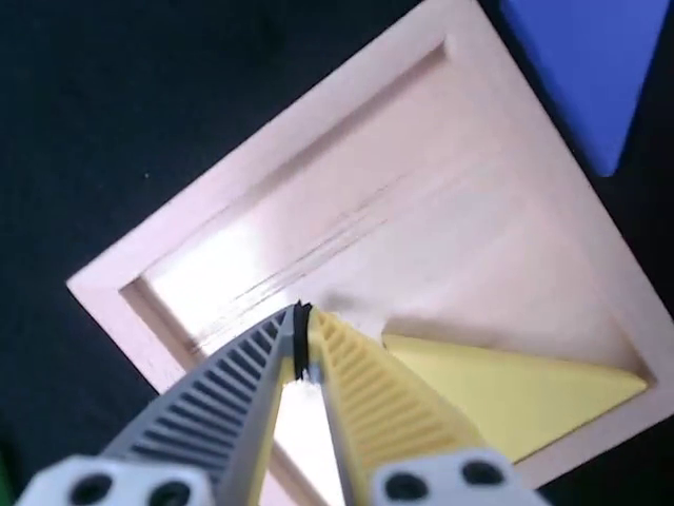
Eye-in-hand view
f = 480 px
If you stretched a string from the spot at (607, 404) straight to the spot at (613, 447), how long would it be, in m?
approximately 0.017 m

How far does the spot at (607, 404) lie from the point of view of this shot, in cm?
approximately 12.7 cm

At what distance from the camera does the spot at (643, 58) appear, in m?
approximately 0.106 m

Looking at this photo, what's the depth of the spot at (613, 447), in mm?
approximately 134 mm

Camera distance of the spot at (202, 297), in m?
approximately 0.128 m

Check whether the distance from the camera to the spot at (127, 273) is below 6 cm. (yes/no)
no

